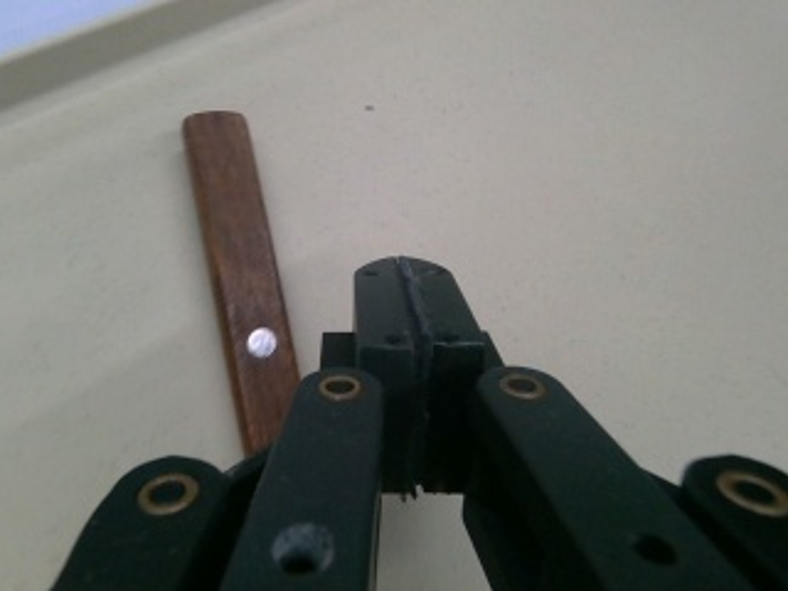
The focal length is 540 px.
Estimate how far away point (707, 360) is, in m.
0.151
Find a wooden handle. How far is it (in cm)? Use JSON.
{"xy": [242, 289], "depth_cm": 11.9}
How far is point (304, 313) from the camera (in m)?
0.128
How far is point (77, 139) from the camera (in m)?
0.134
